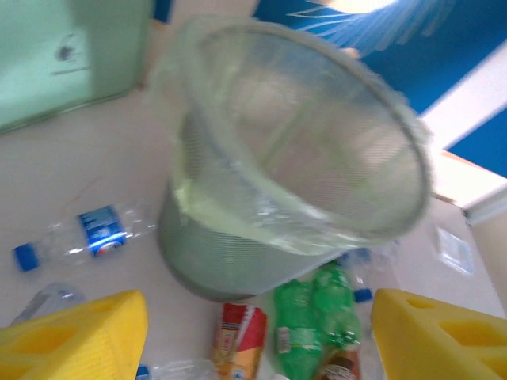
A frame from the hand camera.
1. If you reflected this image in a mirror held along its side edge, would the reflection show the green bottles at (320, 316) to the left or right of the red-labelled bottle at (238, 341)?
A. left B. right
A. left
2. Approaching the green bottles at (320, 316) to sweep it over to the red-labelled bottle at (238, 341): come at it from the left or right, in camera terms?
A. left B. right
B. right
